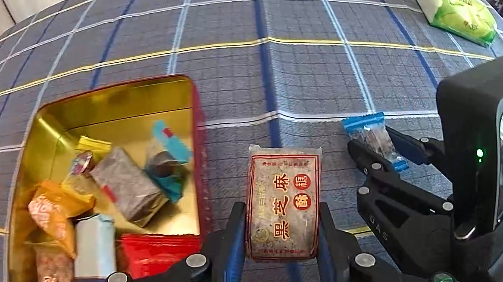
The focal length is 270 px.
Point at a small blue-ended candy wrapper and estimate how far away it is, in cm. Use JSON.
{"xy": [363, 126], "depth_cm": 22.5}
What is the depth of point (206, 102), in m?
0.248
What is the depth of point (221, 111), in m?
0.243
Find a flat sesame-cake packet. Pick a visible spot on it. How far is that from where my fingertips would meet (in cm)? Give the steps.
Where the fingertips would meet: pixel (280, 211), depth ≈ 13.1 cm
Flat sesame-cake packet: pixel (283, 195), depth ≈ 10.8 cm
Ahead = object depth − fingertip depth = 10.8 − 13.1 = -2.3 cm
Right of the fingertips ≈ 0.1 cm
Down from the fingertips ≈ -1.3 cm
Distance = √(ahead² + right² + down²) = √((-2.3)² + 0.1² + (-1.3)²) = 2.6 cm
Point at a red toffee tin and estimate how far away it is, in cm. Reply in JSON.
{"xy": [111, 100], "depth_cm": 20.3}
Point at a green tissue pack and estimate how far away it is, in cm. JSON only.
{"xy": [458, 12], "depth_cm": 31.2}
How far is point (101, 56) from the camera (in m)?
0.278
